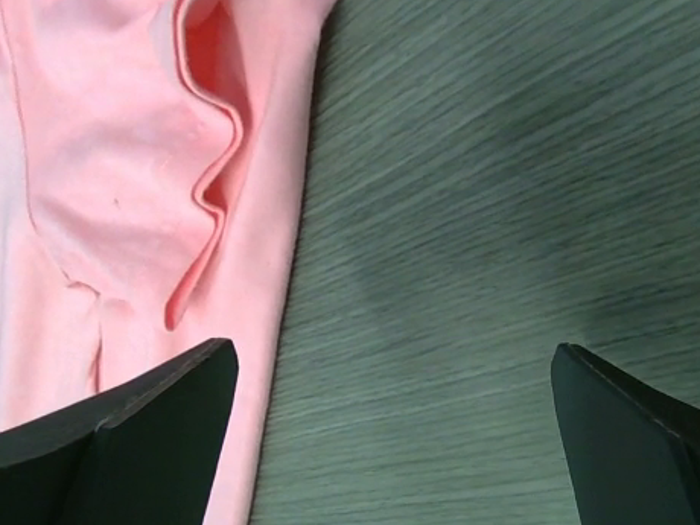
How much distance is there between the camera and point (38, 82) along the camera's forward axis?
0.881 ft

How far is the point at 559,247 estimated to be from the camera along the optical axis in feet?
0.499

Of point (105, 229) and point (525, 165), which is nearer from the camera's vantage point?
point (525, 165)

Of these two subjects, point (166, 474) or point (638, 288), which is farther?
point (638, 288)

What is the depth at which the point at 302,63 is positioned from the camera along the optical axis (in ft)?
0.586

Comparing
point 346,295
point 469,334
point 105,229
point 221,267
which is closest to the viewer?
point 469,334

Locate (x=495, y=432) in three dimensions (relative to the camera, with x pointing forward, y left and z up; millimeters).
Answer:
(174, -44, -51)

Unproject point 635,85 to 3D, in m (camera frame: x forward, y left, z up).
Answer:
(0.134, -0.066, 0.041)

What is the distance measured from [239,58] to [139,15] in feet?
0.191

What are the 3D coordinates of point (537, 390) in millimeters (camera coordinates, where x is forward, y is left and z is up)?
(163, -53, -36)

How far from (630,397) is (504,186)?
7.4 centimetres

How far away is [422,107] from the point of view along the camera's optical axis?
0.555 feet

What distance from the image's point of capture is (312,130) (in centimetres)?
19.6

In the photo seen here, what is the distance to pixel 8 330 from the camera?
35.8 cm

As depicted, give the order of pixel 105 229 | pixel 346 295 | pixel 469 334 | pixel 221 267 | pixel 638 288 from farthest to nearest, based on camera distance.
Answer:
pixel 105 229 > pixel 221 267 > pixel 346 295 > pixel 469 334 > pixel 638 288

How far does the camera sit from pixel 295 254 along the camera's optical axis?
21.1 centimetres

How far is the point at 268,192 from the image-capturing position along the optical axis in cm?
20.1

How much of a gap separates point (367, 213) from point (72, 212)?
0.458 ft

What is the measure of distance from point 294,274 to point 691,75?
137 mm

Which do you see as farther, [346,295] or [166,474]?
[346,295]

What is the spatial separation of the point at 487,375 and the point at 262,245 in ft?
0.298

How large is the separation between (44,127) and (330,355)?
0.167 meters

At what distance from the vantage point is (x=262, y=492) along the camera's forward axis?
249 millimetres
